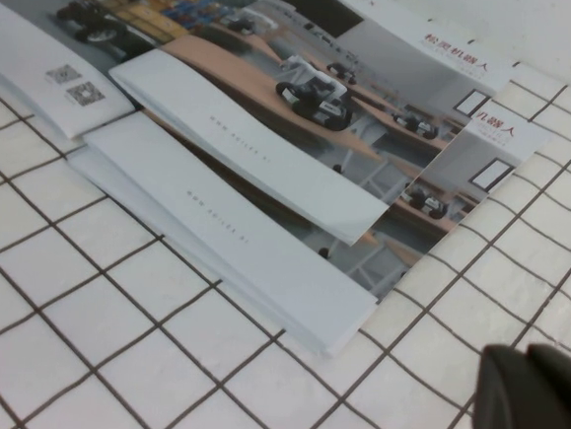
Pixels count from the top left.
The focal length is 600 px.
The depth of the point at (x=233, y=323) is 13.0 in.
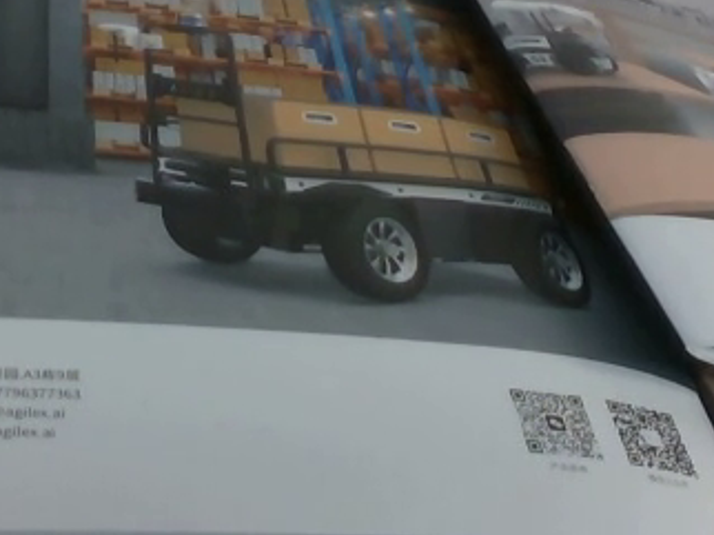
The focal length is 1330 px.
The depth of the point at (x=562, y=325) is 13.3 in.
